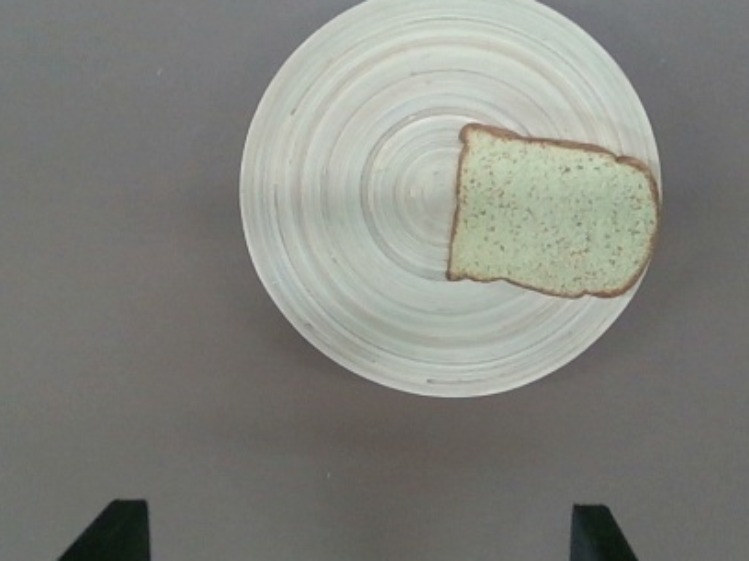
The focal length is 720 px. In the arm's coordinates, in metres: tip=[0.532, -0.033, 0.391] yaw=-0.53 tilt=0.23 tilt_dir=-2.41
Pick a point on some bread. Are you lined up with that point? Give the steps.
Bread: at (556, 217)
Going straight down, the gripper lands at: (430, 176)
Gap right in the picture ≈ 0.090 m
Gap up in the picture ≈ -0.023 m
Picture right, in the arm's axes = (cos(yaw), sin(yaw)) = (cos(-0.53), sin(-0.53)) = (0.863, -0.506)
Picture up, in the arm's axes = (-sin(yaw), cos(yaw)) = (0.506, 0.863)
Move = gap right × picture right + gap up × picture up = 0.090 × (0.863, -0.506) + (-0.023) × (0.506, 0.863) = (0.066, -0.065) m
Target = tip + move = (0.532, -0.033) + (0.066, -0.065) = (0.598, -0.098) m
Distance to move = √(0.066² + (-0.065)²) = 0.093 m
Lined up (within 0.02 m)? 0.093 ≥ 0.02, so no
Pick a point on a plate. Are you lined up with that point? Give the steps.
Plate: at (352, 149)
Going straight down, the gripper lands at: (430, 176)
Gap right in the picture ≈ -0.056 m
Gap up in the picture ≈ 0.020 m
Picture right, in the arm's axes = (cos(yaw), sin(yaw)) = (cos(-0.53), sin(-0.53)) = (0.863, -0.506)
Picture up, in the arm's axes = (-sin(yaw), cos(yaw)) = (0.506, 0.863)
Move = gap right × picture right + gap up × picture up = -0.056 × (0.863, -0.506) + 0.020 × (0.506, 0.863) = (-0.038, 0.046) m
Target = tip + move = (0.532, -0.033) + (-0.038, 0.046) = (0.494, 0.013) m
Distance to move = √((-0.038)² + 0.046²) = 0.060 m
Lined up (within 0.02 m)? 0.060 ≥ 0.02, so no
